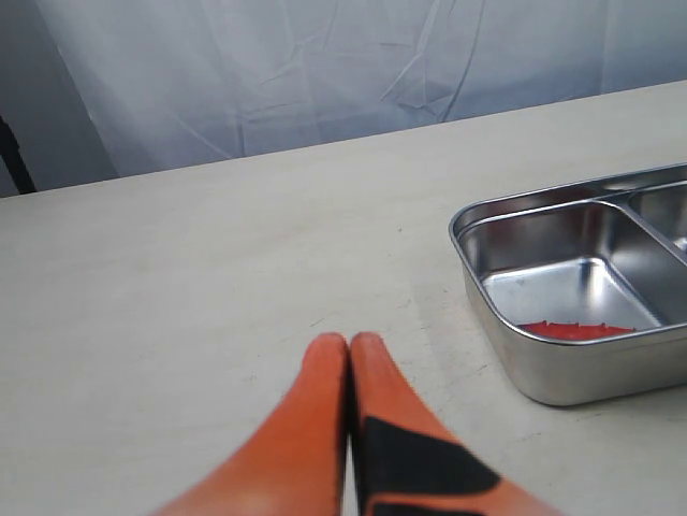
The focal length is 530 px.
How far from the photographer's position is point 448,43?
691mm

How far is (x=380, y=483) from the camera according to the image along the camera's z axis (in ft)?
0.210

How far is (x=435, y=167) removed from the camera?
58.2cm

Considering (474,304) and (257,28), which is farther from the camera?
(257,28)

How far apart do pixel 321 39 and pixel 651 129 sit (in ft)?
1.308

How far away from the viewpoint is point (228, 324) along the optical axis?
40.9 cm

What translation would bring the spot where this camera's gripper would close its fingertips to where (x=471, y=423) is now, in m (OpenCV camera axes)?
(0.073, 0.076, 0.186)

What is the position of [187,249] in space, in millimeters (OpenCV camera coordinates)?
(-149, 15, 510)

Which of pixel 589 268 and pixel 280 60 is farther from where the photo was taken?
pixel 280 60

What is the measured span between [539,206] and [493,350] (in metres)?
0.115

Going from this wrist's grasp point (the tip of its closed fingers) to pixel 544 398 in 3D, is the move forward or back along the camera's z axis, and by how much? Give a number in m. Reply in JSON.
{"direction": "forward", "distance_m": 0.182}

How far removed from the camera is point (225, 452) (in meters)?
0.313

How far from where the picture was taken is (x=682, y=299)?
319 millimetres

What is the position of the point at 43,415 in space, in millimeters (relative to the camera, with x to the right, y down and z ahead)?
(-201, 122, 360)

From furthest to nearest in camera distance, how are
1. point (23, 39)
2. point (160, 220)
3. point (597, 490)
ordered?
point (23, 39)
point (160, 220)
point (597, 490)

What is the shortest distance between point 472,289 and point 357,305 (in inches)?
3.93

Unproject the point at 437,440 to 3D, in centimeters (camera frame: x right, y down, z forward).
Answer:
(1.3, 2.9, 7.5)

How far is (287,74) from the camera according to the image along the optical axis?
0.702 metres

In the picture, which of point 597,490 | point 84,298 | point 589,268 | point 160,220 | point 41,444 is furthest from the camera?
point 160,220

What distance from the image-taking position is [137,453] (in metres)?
0.323

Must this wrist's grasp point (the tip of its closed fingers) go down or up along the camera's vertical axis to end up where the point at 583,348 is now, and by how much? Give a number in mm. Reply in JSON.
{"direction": "down", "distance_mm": 25}

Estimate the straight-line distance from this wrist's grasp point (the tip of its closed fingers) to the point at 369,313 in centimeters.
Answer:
27.9

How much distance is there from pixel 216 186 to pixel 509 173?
32.9cm

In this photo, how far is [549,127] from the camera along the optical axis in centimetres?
62.5

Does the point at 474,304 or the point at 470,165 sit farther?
the point at 470,165

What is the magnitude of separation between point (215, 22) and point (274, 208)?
27.3 cm

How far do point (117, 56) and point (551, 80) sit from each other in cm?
57.5
